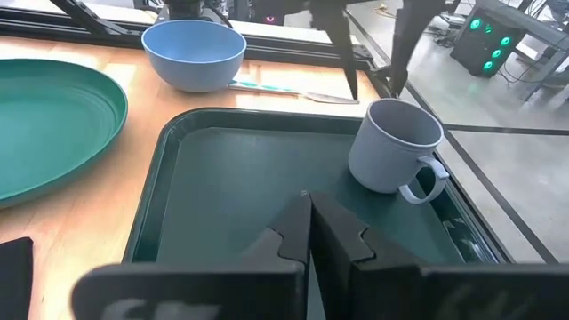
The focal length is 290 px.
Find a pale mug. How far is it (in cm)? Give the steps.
Pixel: (391, 146)
Edges: (358, 133), (444, 169)
Size in pixels = √((444 - 358)² + (169 - 133)²) = 93 px
Actual size ≈ 9.8 cm
Distance = focal length · actual size / size in pixels = 290 · 9.8 / 93 = 30.6 cm
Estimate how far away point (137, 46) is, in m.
0.513
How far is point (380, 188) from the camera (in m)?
0.349
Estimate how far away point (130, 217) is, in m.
0.282
